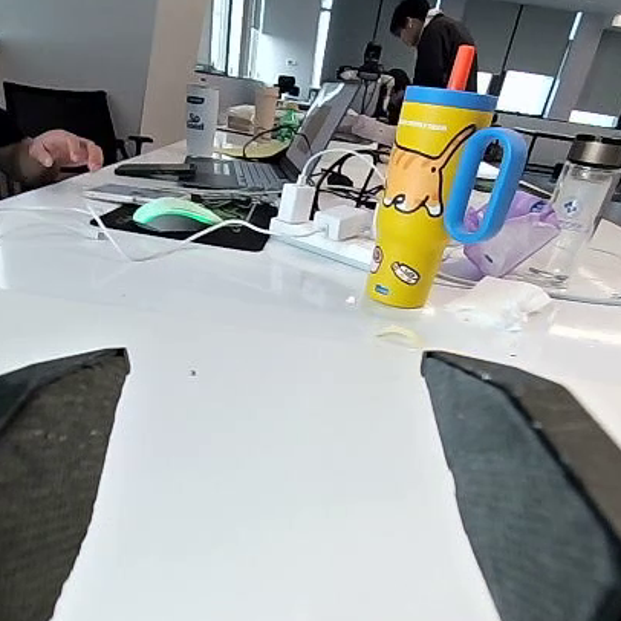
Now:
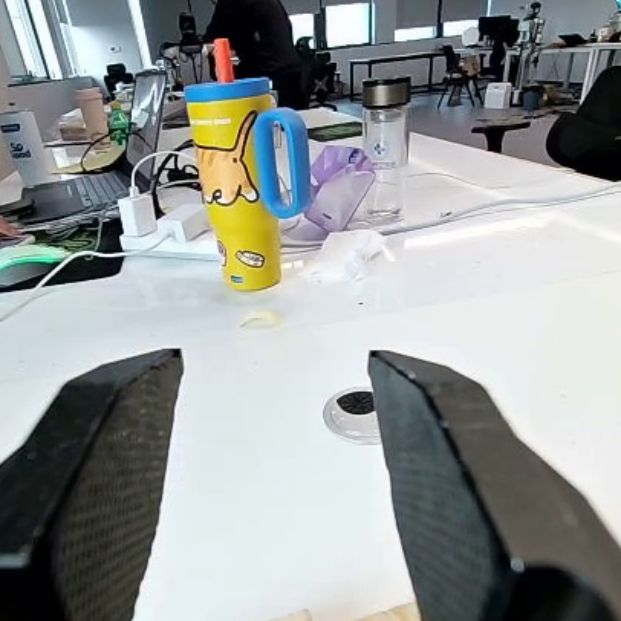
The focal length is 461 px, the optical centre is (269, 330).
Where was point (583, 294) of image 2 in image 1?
out of view
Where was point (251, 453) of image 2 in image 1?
[374, 462]
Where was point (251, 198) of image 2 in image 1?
[434, 212]
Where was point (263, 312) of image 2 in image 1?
[406, 330]
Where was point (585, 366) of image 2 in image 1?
out of view
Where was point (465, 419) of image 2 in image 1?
on the gripper
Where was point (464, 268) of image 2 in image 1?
out of view
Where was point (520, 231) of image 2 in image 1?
out of view
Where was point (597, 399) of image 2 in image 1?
out of view
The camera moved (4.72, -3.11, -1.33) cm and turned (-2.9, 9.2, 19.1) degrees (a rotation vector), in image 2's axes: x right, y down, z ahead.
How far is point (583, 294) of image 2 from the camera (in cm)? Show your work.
Match in image 1: out of view, so can't triangulate
Depth by eye ≈ 40.6 cm
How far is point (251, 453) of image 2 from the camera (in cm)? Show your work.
Match in image 1: (374, 462)
Lens distortion: small
Without the rotation = (374, 462) rotated by (2.9, -9.2, -19.1) degrees = (331, 406)
Disparity in x = 331 - 251 = 80 px
Pixels from centre = 331 - 269 = 62 px
Depth = (focal length · move right - pixels from centre · move ahead) / disparity = (461 · 4.72 - 62 · (-1.33)) / 80 = (2175.92 - (-82.46)) / 80 = 2258.38 / 80 = 28.2 cm
